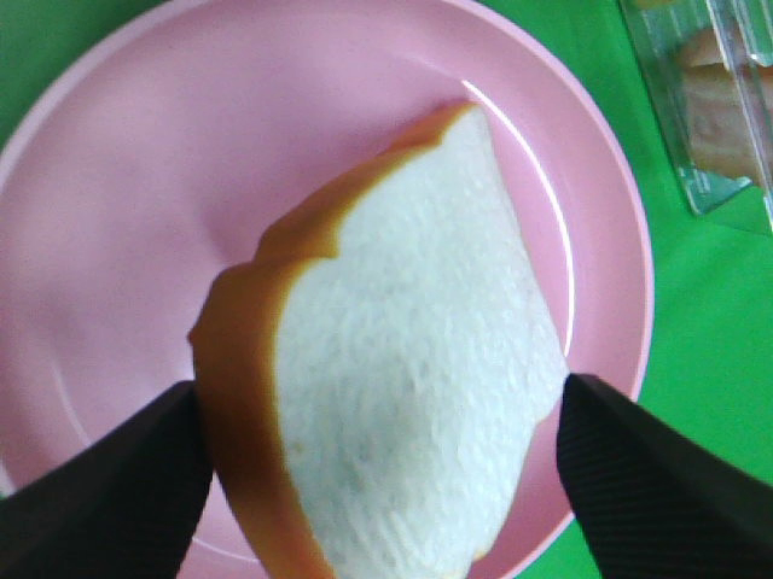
Query: Compute the left/right, up/down and forward/back components of the move to the bread slice at (x=360, y=491), in the hand frame. Give it in millimetres.
Result: 4 to the left, then 4 down, then 15 back
Query: Am I, at my fingertips, closer than 150 millimetres to the plate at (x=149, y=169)?
Result: Yes
